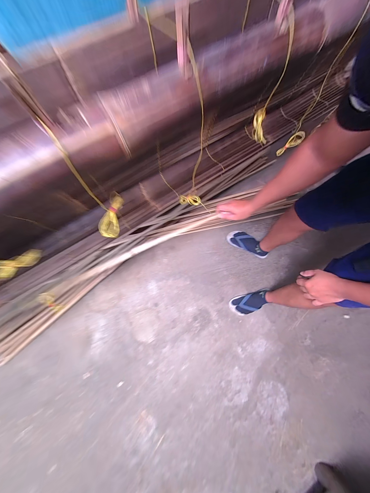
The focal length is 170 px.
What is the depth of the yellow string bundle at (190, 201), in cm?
50.0
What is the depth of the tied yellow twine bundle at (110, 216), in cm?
34.5
